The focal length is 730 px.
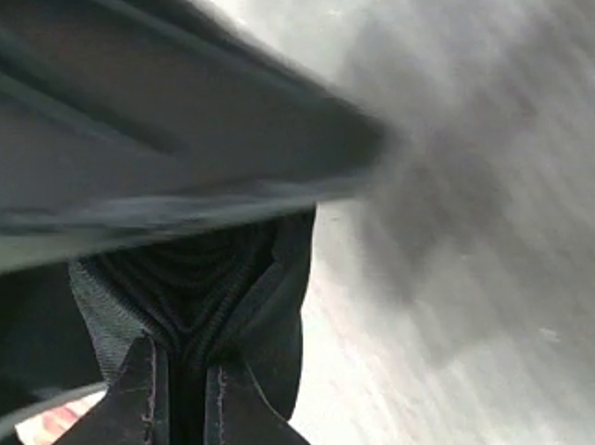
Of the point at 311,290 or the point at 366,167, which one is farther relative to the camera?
the point at 311,290

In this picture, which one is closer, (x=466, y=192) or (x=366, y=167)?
(x=366, y=167)

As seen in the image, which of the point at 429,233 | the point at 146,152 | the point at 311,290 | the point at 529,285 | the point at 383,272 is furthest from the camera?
the point at 311,290

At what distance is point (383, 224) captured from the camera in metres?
0.174

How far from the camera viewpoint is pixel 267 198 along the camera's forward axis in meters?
0.107

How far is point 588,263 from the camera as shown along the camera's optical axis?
0.121 meters

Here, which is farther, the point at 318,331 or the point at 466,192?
the point at 318,331

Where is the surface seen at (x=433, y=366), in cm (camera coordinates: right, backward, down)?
(3.2, -17.4, 3.4)

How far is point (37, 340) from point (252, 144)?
106 mm

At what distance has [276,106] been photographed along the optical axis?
0.372 ft

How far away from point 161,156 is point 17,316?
0.104 m

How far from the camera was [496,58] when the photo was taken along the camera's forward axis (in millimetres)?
125

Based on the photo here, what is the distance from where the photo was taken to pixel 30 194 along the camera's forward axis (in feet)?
0.318

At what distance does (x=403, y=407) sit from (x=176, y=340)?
0.086 meters

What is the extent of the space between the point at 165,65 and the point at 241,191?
2.4cm

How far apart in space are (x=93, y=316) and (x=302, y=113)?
6.3cm

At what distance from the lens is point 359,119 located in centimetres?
11.7

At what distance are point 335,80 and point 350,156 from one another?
64mm

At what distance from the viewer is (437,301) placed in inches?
6.44

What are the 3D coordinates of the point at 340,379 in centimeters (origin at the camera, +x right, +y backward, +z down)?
(1.3, -22.8, 4.9)

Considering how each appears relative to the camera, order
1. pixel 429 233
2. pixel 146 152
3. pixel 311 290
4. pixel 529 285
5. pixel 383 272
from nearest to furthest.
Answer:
pixel 146 152, pixel 529 285, pixel 429 233, pixel 383 272, pixel 311 290

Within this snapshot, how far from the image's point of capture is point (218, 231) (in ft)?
0.479

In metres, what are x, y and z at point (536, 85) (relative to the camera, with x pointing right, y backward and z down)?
(0.037, -0.119, -0.021)
